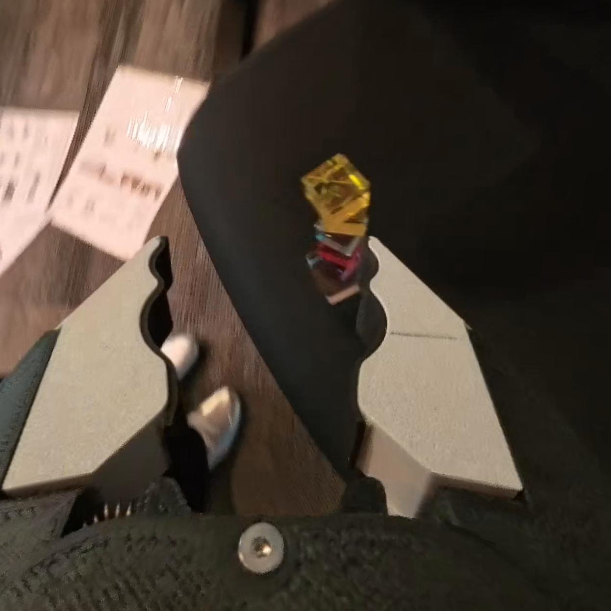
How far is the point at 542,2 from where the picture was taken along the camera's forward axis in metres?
0.377

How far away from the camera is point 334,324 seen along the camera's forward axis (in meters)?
0.355

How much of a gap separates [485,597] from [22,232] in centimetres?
118.3

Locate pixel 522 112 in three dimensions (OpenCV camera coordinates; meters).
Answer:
(0.193, -0.177, 0.364)

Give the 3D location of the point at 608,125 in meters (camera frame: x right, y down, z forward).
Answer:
(0.258, -0.159, 0.357)

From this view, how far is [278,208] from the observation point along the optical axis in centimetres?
37.6

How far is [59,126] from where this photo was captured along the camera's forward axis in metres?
0.970

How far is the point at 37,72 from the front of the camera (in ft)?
3.309

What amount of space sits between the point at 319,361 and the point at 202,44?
0.981 meters

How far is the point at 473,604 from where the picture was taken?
0.166ft

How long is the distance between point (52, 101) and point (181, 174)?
3.000 feet

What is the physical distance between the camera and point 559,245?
0.341 m

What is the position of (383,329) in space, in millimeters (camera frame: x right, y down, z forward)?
(18, 5, 95)

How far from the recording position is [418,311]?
0.100 m

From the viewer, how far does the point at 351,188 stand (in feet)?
0.791
